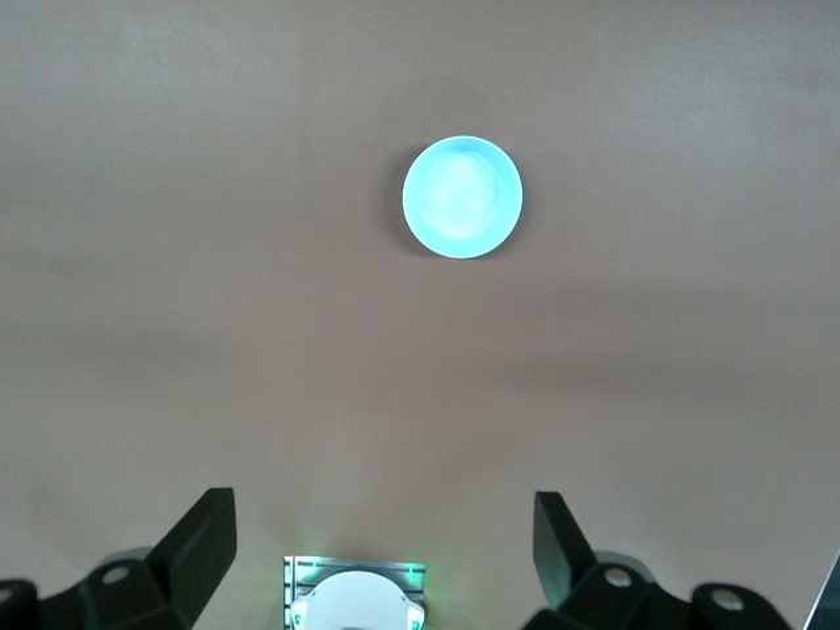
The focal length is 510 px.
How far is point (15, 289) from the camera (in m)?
0.571
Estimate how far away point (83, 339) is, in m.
0.590
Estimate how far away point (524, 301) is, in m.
0.583
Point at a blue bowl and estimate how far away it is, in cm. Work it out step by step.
Pixel: (462, 190)
Opposite edges: (462, 137), (462, 257)
Size in the image = 257 - 137 = 120 px
True size ~ 12.3 cm
Distance = focal length * true size / size in the image = 510 * 12.3 / 120 = 52.3 cm
